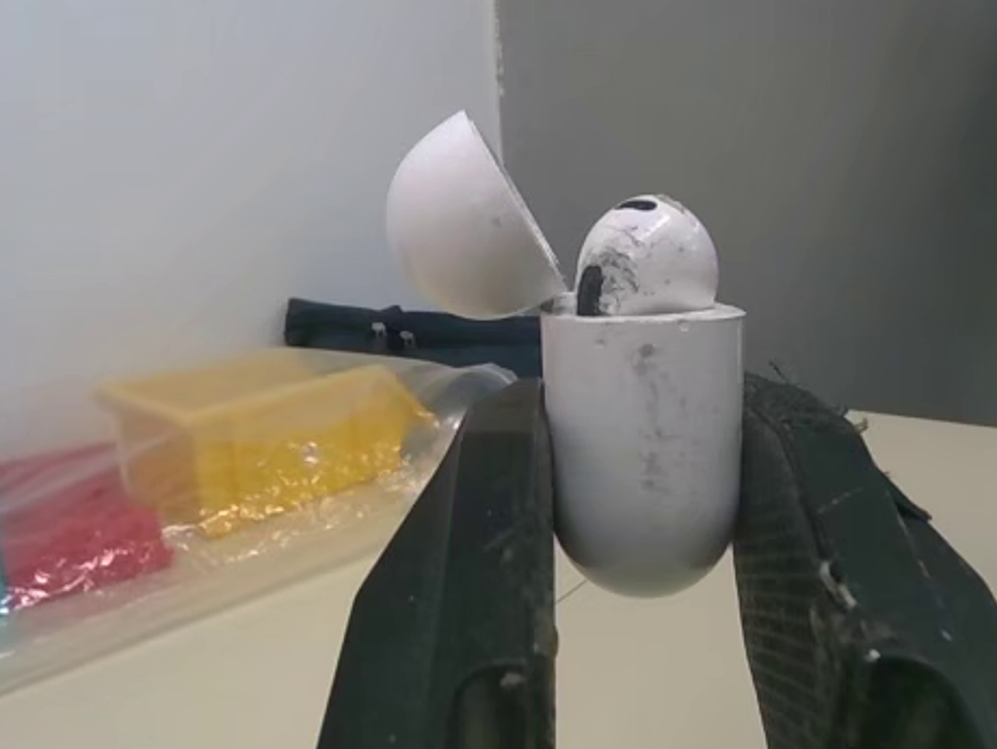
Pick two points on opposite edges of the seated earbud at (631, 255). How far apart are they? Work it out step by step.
Real size ≈ 1.3 cm
Edges: (580, 255), (714, 255)
Size in pixels = 714 − 580 = 134 px
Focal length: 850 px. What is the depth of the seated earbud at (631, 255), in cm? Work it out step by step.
Depth = focal length × real size / size in pixels = 850 × 1.3 / 134 = 8.2 cm
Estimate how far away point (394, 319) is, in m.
0.65
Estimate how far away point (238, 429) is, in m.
0.47
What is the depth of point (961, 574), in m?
0.06
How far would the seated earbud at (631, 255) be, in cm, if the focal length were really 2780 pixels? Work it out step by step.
Depth = focal length × real size / size in pixels = 2780 × 1.3 / 134 = 27.0 cm
